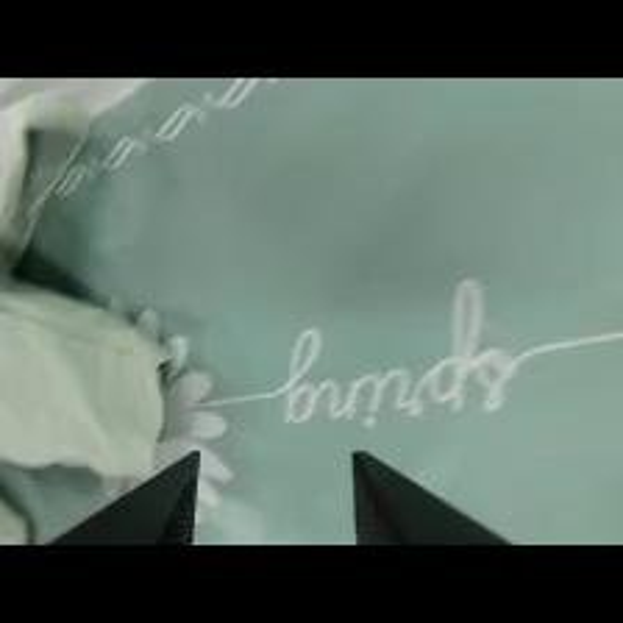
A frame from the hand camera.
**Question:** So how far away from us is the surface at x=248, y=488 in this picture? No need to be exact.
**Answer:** In this image, the depth of the surface at x=248, y=488 is roughly 0.29 m.

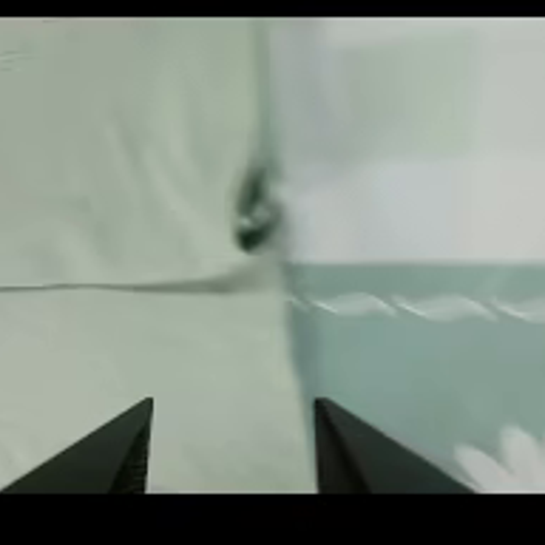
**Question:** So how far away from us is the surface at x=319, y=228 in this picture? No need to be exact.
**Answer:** In this image, the depth of the surface at x=319, y=228 is roughly 0.25 m.

